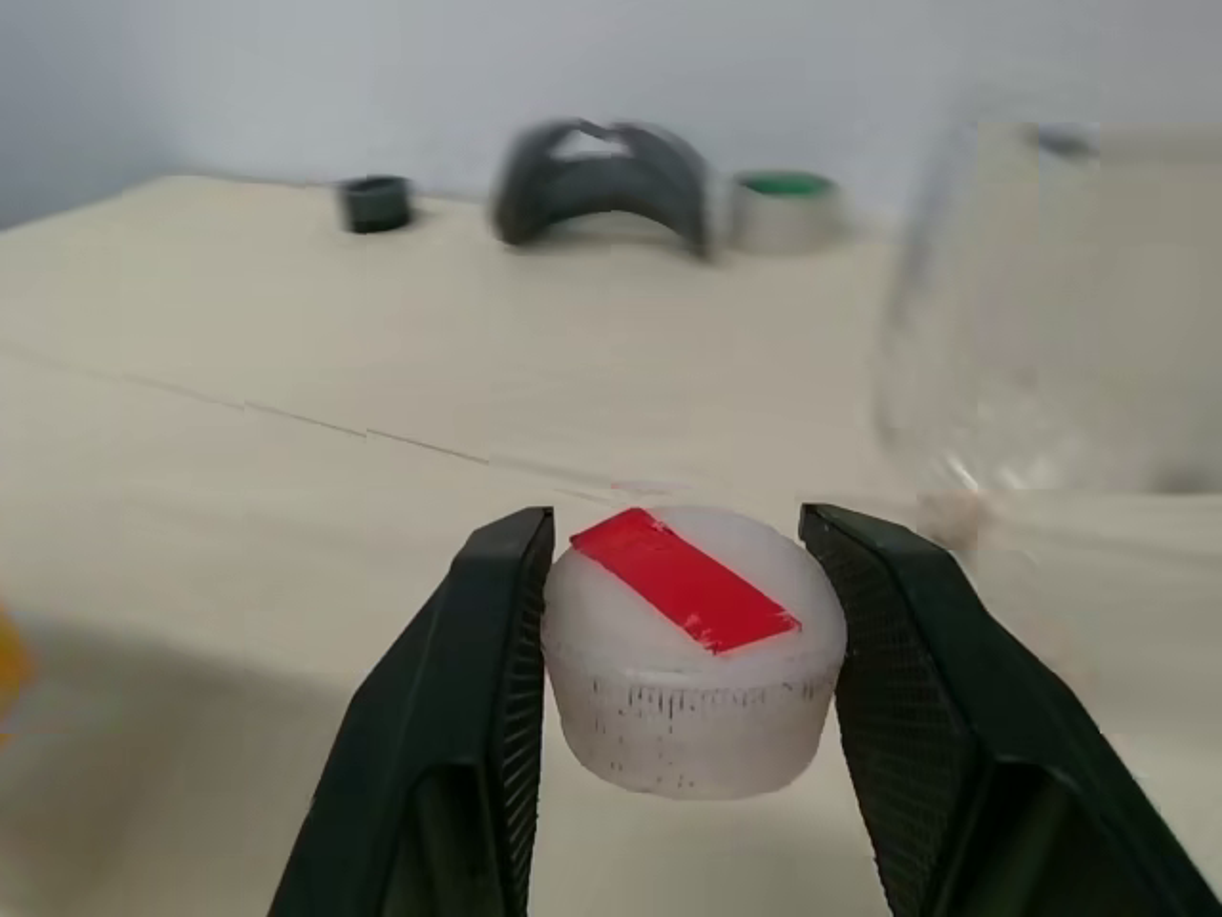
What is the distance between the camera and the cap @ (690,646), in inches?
About 3 in
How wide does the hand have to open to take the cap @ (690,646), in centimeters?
About 3 cm
